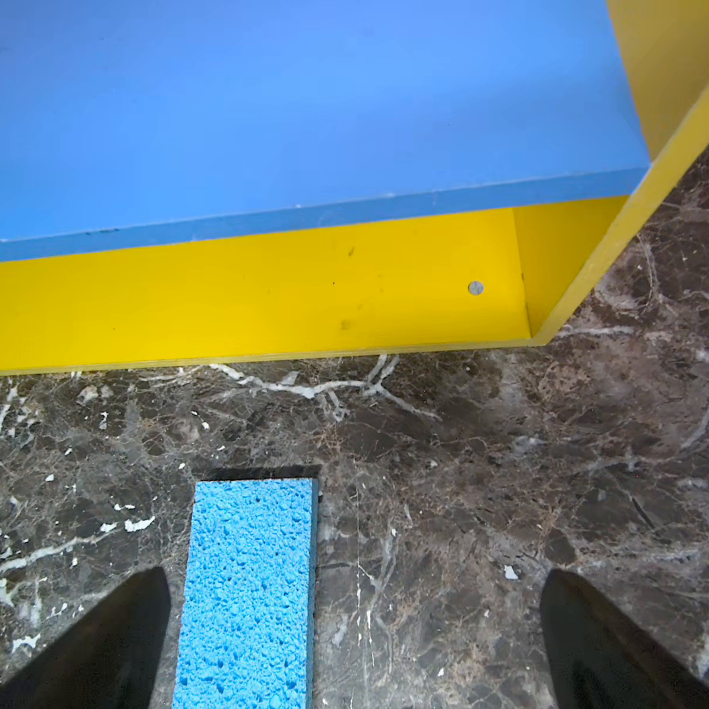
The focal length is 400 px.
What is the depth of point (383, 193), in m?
0.135
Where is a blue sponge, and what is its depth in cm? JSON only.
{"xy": [247, 594], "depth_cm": 22.8}
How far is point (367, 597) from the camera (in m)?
0.230
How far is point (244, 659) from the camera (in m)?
0.219
